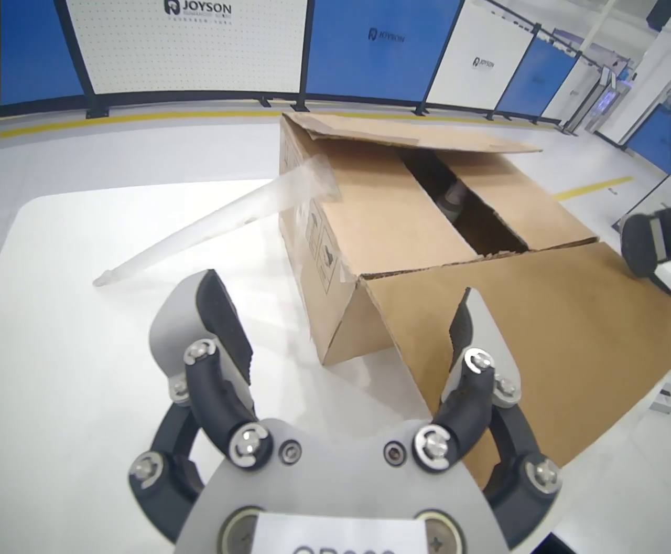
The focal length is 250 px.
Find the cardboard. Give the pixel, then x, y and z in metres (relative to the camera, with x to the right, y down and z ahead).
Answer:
(525, 336), at (0.116, 0.037, 0.154)

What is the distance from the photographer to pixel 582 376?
0.148 m

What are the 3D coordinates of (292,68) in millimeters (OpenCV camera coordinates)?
(-392, -1689, 1956)

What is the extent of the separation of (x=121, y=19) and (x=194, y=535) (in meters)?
2.372

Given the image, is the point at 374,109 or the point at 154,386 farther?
the point at 374,109

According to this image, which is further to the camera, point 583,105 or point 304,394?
point 583,105

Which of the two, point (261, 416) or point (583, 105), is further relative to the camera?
point (583, 105)

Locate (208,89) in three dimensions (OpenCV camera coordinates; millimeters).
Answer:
(-994, -1400, 1794)

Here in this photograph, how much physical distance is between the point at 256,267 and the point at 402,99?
3.024 m

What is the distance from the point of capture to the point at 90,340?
9.46 inches

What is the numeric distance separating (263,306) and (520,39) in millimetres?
4031

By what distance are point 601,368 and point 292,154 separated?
0.309m

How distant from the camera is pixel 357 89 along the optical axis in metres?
2.318

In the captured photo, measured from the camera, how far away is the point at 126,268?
280 millimetres

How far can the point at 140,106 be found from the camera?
168.1 centimetres

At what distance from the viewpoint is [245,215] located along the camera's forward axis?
0.712 feet

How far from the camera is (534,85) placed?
10.089ft

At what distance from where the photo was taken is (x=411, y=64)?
2.326 metres
